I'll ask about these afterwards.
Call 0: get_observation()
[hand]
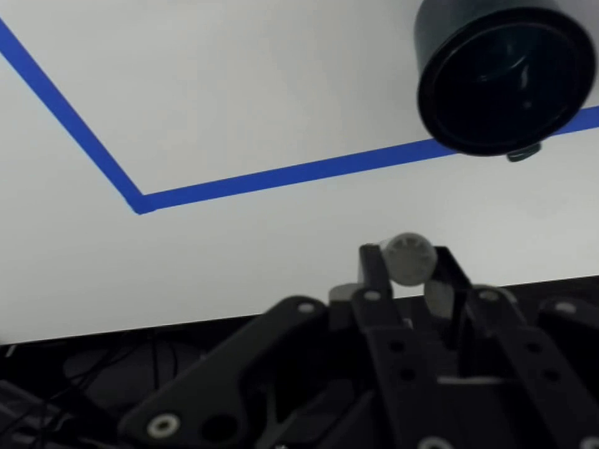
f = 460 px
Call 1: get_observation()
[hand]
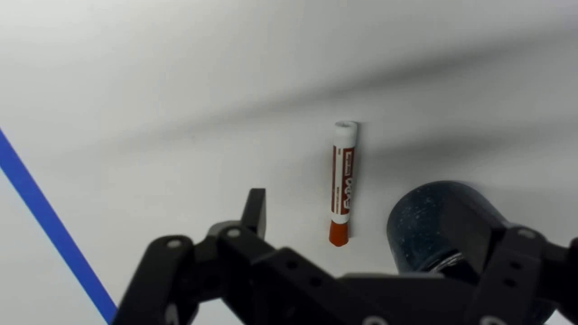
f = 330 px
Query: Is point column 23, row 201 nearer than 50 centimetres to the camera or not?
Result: Yes
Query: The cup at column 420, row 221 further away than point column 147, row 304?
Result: Yes
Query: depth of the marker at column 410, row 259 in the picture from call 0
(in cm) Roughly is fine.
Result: The camera is 16 centimetres from the marker at column 410, row 259 in the picture from call 0.
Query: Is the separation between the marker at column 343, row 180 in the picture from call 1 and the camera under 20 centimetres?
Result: No
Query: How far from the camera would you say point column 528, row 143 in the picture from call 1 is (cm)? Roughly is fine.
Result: Close to 27 centimetres.
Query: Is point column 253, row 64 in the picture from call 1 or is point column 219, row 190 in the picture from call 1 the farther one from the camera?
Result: Point column 219, row 190 in the picture from call 1 is more distant.
